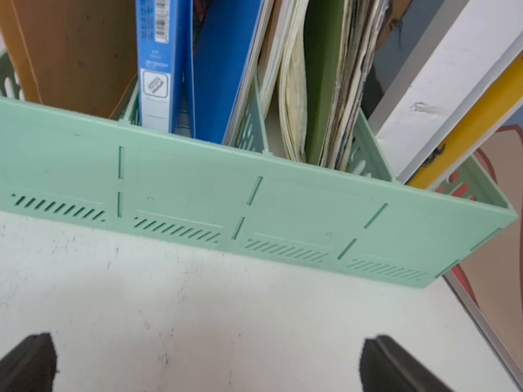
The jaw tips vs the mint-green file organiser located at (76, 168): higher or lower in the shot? Lower.
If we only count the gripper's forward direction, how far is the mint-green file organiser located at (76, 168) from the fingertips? 10.7 cm.
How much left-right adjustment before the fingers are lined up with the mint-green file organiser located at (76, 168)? Left: 8.5 cm.
